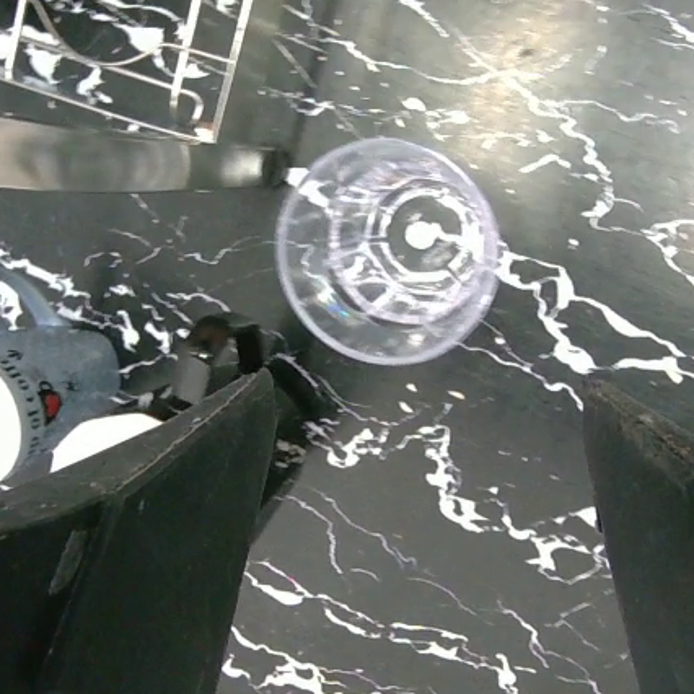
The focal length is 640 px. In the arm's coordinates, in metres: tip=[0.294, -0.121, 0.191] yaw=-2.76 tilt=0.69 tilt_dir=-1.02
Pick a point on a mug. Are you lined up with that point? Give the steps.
Mug: pixel (5, 391)
Where the gripper would land if it went straight down: (465, 319)
Offset right in the picture ~ -0.202 m
Offset up in the picture ~ -0.040 m
Picture right, in the arm's axes = (cos(yaw), sin(yaw)) = (cos(-2.76), sin(-2.76)) = (-0.928, -0.372)
Picture up, in the arm's axes = (-sin(yaw), cos(yaw)) = (0.372, -0.928)
Move = offset right * picture right + offset up * picture up = -0.202 * (-0.928, -0.372) + (-0.040) * (0.372, -0.928) = (0.173, 0.112) m
New position = tip + move = (0.294, -0.121) + (0.173, 0.112) = (0.467, -0.009) m
Distance to move = sqrt(0.173**2 + 0.112**2) = 0.206 m
Lined up (within 0.02 m)? 0.206 >= 0.02, so no
